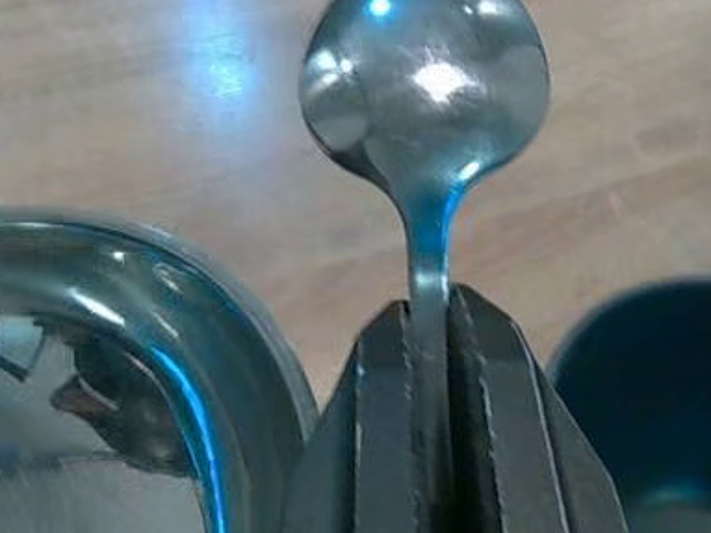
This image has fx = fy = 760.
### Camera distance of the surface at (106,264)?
19.4 centimeters

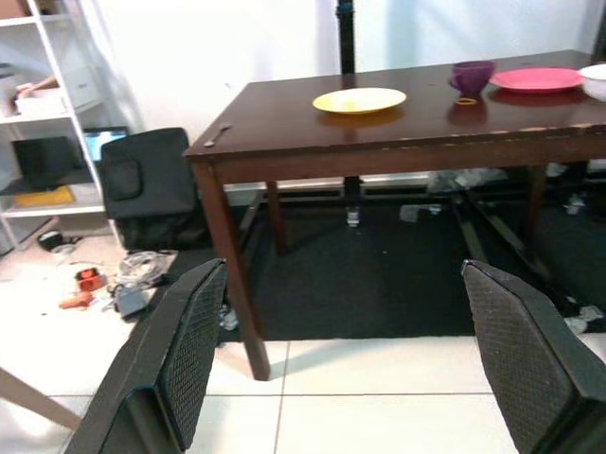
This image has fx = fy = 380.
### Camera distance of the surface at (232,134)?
75.1 centimeters

